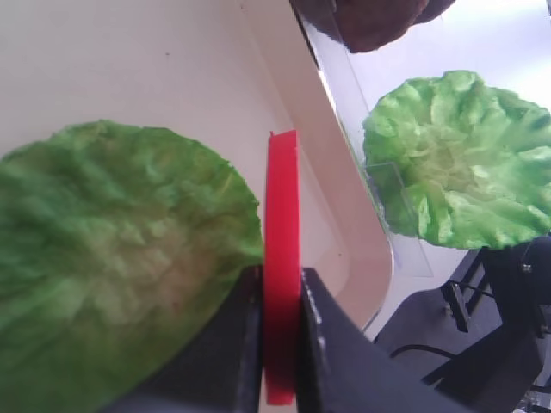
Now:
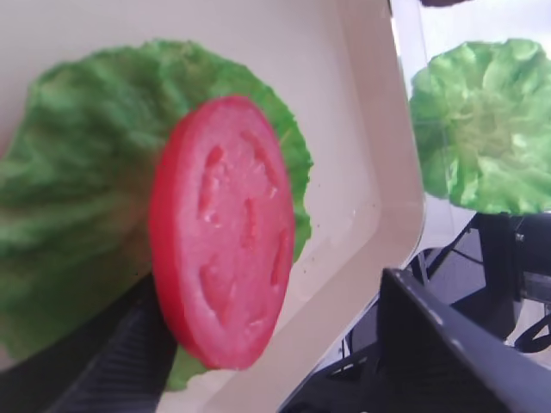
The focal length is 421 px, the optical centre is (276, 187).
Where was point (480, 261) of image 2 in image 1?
[492, 297]
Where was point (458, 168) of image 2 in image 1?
[428, 206]
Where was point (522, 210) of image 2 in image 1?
[501, 242]
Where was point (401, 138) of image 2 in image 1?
[352, 183]
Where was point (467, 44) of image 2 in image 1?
[408, 82]
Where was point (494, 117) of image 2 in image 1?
[450, 151]
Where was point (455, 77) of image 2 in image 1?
[405, 116]
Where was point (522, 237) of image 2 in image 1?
[529, 267]
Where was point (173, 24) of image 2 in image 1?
[80, 105]
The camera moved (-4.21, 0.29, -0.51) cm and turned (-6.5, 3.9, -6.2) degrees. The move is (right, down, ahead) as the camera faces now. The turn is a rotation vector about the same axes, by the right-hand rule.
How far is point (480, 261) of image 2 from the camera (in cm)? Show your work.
In image 1: (492, 297)
Lens distortion: small
With the camera's turn undone = (492, 297) rotated by (6.5, -3.9, 6.2) degrees = (442, 265)
Shift in x = 442 - 480 = -38 px
Pixels from centre = 442 - 276 = 166 px
Depth = (focal length * move right - pixels from centre * move ahead) / shift = (421 * (-4.21) - 166 * (-0.51)) / (-38) = (-1772.41 - (-84.66)) / (-38) = -1687.75 / (-38) = 44.4 cm
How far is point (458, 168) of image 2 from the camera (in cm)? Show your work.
In image 1: (428, 206)
Lens distortion: small
With the camera's turn undone = (428, 206) rotated by (6.5, -3.9, 6.2) degrees = (396, 173)
Shift in x = 396 - 458 = -62 px
Pixels from centre = 396 - 276 = 120 px
Depth = (focal length * move right - pixels from centre * move ahead) / shift = (421 * (-4.21) - 120 * (-0.51)) / (-62) = (-1772.41 - (-61.2)) / (-62) = -1711.21 / (-62) = 27.6 cm
